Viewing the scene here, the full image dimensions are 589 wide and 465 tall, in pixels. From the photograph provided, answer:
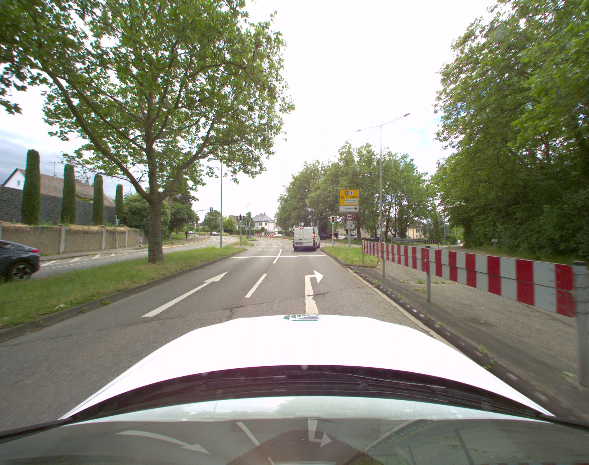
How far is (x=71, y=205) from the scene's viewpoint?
2030cm

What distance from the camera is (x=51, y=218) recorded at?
19892 mm

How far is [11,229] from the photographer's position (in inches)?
555

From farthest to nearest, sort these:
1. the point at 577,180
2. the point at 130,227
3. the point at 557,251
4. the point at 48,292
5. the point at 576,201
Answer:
the point at 130,227
the point at 557,251
the point at 577,180
the point at 576,201
the point at 48,292

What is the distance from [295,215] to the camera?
5058 centimetres

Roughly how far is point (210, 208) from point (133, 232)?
13.7 m

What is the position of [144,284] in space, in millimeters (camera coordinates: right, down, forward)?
(-4586, 1554, 6560)

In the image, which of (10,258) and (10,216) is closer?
(10,258)

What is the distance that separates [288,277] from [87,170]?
28.6ft

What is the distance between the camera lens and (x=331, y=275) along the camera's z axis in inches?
309

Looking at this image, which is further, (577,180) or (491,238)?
(491,238)

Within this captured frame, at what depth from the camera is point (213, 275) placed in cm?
813

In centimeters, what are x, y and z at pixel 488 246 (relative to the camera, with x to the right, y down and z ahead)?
(1830, 145, 2126)

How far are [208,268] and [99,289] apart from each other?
4.58m

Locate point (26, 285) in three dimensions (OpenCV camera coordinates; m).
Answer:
(-7.18, 1.42, 5.81)

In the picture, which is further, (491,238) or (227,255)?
(491,238)

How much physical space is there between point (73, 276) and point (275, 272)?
6289 millimetres

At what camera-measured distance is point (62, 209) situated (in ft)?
65.9

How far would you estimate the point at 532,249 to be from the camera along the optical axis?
14033 millimetres

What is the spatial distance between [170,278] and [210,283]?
1.97 metres

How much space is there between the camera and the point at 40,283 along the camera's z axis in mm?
5954

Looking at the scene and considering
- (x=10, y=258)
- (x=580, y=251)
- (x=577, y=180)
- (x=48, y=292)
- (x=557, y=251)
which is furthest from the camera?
(x=557, y=251)

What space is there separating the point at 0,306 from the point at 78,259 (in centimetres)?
1489
